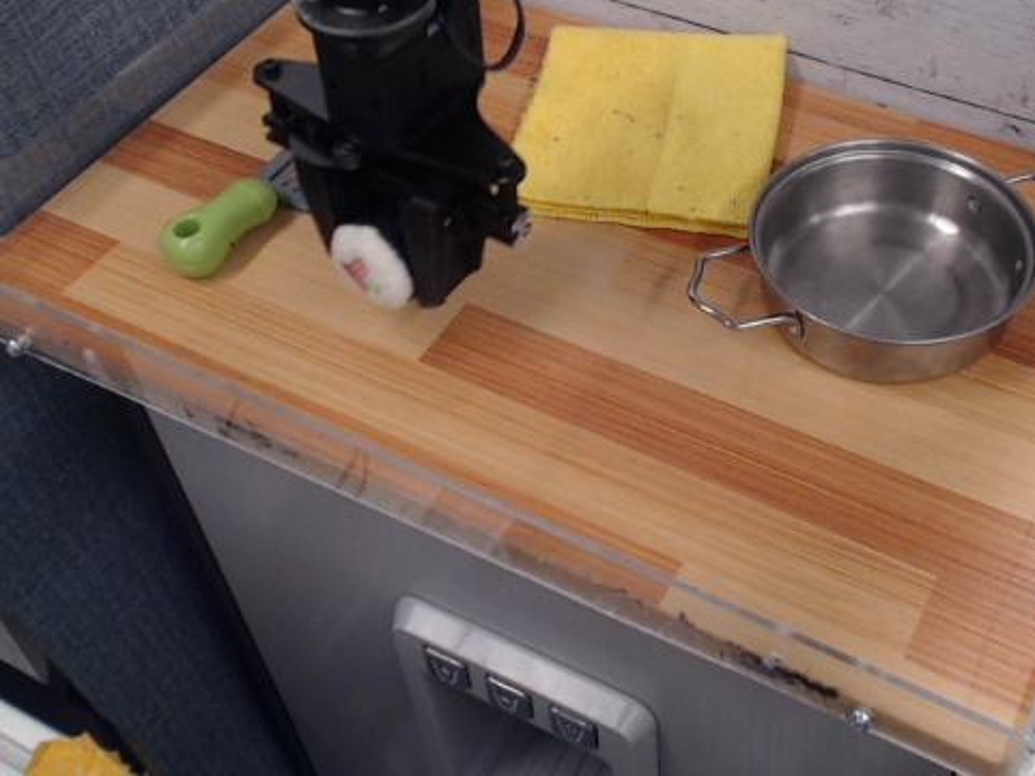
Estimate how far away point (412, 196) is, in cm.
40.9
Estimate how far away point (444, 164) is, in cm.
39.5
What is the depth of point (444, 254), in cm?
41.5
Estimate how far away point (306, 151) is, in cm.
42.0
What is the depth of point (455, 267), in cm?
43.9
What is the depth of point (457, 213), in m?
0.410
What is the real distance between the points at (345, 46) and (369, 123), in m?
0.027
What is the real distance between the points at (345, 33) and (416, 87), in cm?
3.5
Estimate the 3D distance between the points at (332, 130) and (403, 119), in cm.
4.2
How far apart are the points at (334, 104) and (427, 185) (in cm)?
3.7
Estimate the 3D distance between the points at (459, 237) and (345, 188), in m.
0.049
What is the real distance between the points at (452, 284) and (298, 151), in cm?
6.7
